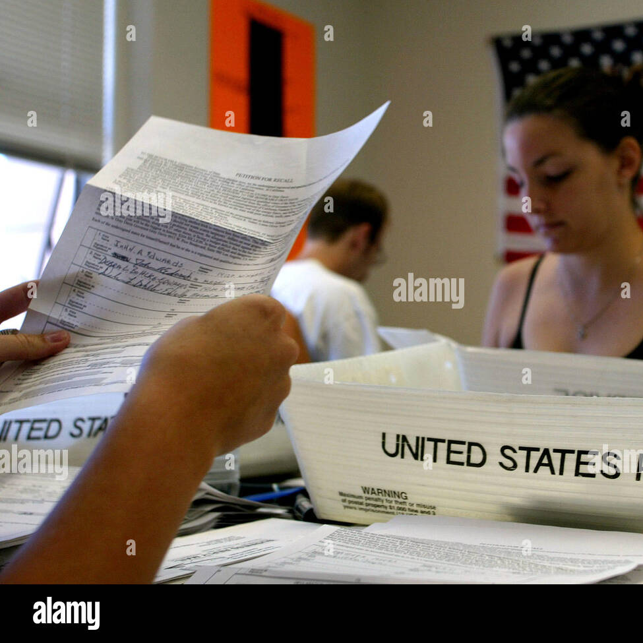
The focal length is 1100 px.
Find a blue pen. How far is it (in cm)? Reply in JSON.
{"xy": [274, 494], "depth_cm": 89.1}
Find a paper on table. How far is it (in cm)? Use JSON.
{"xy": [425, 560], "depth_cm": 67.8}
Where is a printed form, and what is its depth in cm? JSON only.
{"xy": [455, 554], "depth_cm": 68.9}
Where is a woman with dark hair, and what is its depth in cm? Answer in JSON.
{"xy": [606, 237], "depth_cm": 139.9}
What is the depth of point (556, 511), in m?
0.736
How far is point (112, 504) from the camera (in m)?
0.633
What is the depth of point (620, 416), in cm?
70.8
